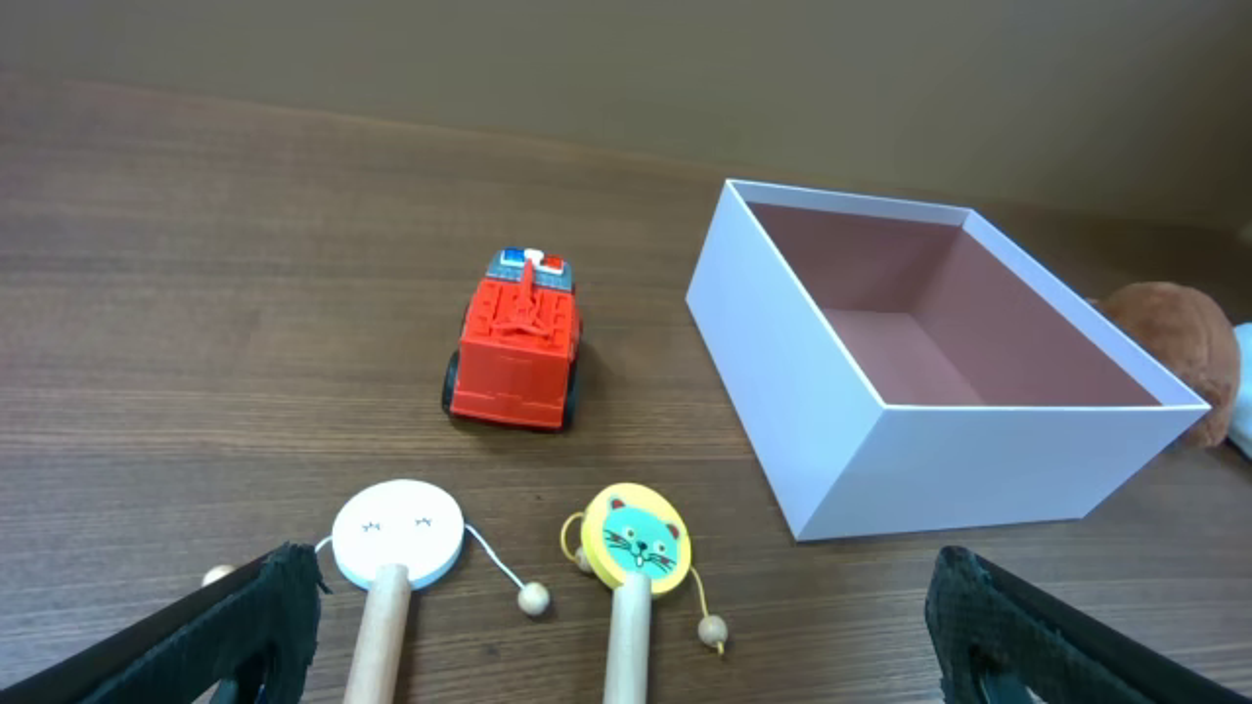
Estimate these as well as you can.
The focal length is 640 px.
Query: Tell me the distance from the viewpoint to the red toy truck. In inches, please. Number only.
Result: 11.0
Query: Determine whether the red toy truck is wider than 4in. Answer yes or no.
Result: no
Query: camera to the brown plush distance pls
In inches, please. Number only.
Result: 16.2
Query: Tell me how long the red toy truck is, end to end. In inches, please. Number only.
Result: 3.3
